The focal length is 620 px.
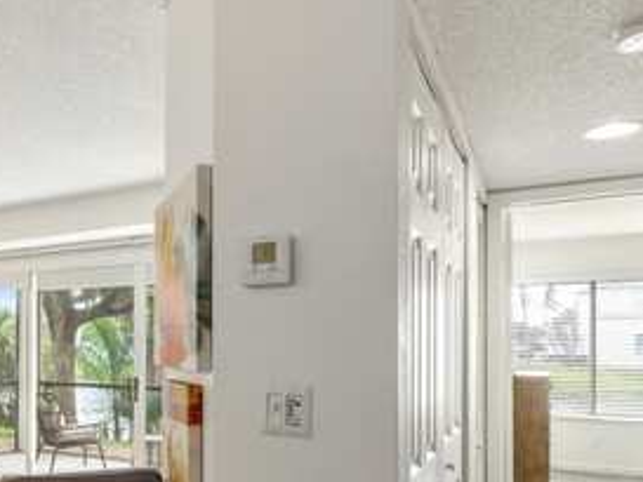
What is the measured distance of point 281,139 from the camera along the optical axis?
1499 millimetres

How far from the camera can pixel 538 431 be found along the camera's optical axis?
503 centimetres

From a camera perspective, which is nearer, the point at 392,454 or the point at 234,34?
the point at 392,454

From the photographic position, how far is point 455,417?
243 centimetres

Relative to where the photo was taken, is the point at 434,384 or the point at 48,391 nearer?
the point at 434,384

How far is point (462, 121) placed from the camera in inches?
102

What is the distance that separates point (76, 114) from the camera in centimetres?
309

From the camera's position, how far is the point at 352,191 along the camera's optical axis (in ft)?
4.65

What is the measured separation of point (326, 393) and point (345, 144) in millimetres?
546

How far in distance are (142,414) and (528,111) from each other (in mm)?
3848

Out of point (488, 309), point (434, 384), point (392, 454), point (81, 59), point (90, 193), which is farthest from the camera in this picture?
point (90, 193)

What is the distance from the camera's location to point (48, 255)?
5.59 meters

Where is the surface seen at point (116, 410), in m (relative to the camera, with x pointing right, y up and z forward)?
(-1.83, -1.51, 5.16)

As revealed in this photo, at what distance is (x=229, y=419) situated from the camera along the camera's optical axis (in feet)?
4.72

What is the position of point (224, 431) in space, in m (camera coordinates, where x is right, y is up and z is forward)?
(-0.24, -0.46, 1.44)

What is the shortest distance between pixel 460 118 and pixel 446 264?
2.05 ft

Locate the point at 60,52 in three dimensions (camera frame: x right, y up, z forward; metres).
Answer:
(-1.05, 0.75, 2.44)

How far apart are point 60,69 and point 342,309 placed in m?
1.89

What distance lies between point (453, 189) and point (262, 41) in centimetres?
114

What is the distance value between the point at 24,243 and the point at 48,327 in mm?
927

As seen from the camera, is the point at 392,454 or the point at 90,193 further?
the point at 90,193

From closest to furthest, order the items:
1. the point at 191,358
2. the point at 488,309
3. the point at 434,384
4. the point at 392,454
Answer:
the point at 392,454, the point at 191,358, the point at 434,384, the point at 488,309

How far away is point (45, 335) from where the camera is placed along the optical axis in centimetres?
553
